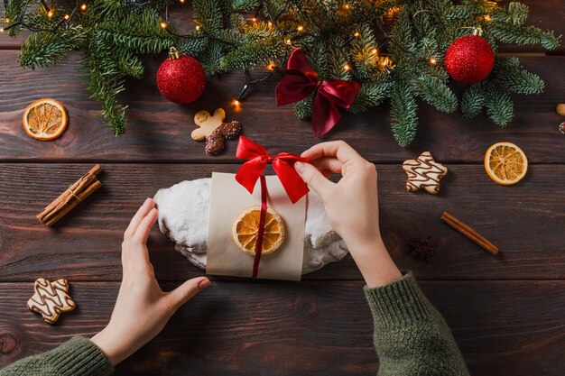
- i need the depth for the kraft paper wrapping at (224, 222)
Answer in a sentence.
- The range from the camera to the kraft paper wrapping at (224, 222) is 29.3 in.
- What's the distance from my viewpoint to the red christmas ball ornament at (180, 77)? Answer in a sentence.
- The red christmas ball ornament at (180, 77) sits 29.2 in from the camera.
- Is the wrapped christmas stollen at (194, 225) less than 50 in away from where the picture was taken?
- yes
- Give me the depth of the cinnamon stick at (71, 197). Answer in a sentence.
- The range from the camera to the cinnamon stick at (71, 197) is 30.0 in.
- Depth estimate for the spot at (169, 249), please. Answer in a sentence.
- In this image, the depth of the spot at (169, 249) is roughly 30.4 in.
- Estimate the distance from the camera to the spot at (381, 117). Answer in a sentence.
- Measured from the camera, the spot at (381, 117) is 31.6 in away.
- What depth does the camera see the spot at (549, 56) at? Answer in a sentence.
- The distance from the camera to the spot at (549, 56) is 32.6 in.
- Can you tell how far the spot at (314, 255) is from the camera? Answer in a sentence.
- Looking through the camera, the spot at (314, 255) is about 29.9 in away.
